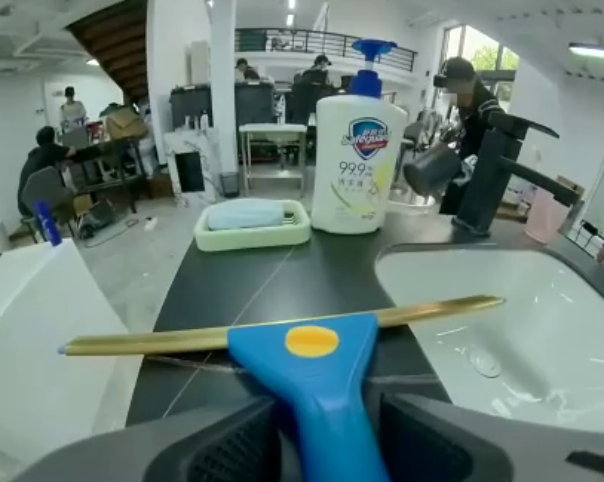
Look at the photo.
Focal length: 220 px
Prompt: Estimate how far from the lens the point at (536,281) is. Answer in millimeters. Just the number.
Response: 222

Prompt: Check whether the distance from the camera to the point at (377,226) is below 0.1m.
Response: No.

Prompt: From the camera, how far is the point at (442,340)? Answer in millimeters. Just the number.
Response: 150

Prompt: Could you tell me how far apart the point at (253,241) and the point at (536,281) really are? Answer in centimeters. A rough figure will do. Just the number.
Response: 39

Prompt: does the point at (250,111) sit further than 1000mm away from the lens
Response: Yes.

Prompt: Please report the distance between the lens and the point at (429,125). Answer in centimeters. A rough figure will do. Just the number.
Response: 712

